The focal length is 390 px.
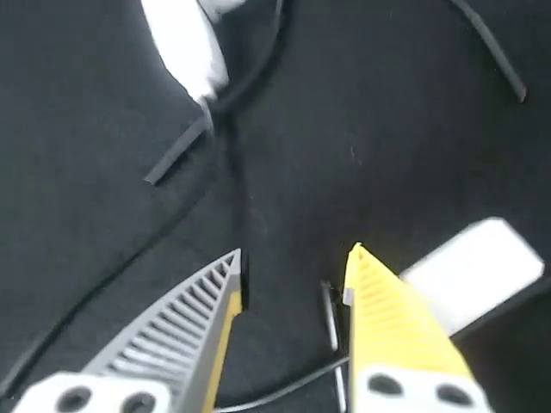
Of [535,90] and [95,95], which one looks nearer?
[535,90]

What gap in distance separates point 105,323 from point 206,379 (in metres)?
0.106

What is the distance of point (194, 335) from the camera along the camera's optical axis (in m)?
0.090

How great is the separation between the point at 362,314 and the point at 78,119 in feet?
0.562

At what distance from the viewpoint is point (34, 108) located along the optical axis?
0.682 ft

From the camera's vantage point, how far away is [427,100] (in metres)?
0.159

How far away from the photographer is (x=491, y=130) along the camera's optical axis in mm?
151

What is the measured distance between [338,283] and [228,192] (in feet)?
0.199

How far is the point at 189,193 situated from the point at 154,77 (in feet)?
0.205

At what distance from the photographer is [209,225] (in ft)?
0.563

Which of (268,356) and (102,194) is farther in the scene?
(102,194)

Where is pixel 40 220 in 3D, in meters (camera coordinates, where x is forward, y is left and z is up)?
(0.194, 0.111, -0.009)

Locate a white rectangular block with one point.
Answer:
(473, 270)

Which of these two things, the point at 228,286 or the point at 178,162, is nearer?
the point at 228,286

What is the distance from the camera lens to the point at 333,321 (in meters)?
0.152

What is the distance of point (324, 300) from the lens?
154 mm

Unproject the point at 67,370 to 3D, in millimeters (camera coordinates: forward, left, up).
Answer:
(176, 89, -76)

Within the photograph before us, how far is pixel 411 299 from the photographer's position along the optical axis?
0.103 m
